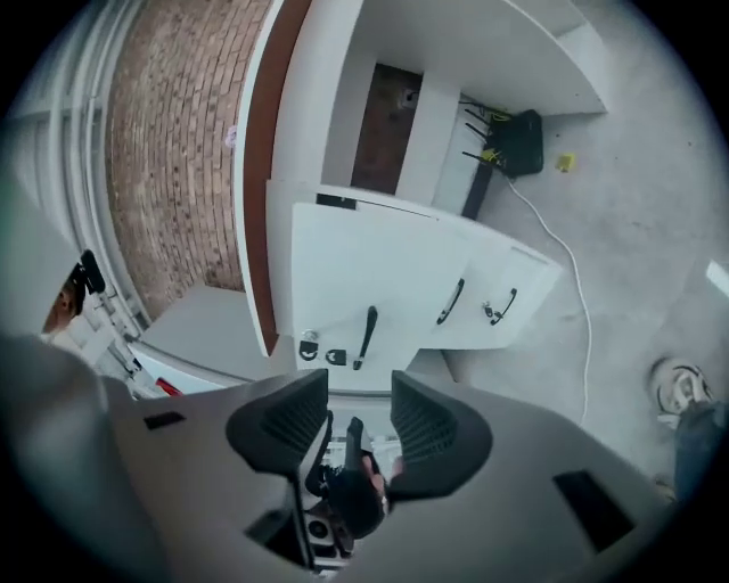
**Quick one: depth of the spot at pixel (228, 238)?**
approx. 76.1 centimeters

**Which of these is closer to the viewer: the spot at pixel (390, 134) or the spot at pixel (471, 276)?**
the spot at pixel (471, 276)

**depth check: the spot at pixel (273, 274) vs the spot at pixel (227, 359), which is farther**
the spot at pixel (227, 359)

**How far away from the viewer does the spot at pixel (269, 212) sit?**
approx. 23.0 centimeters

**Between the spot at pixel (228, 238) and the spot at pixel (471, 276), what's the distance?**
approx. 105.2 centimeters

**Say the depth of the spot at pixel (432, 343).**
approx. 40.3 centimeters

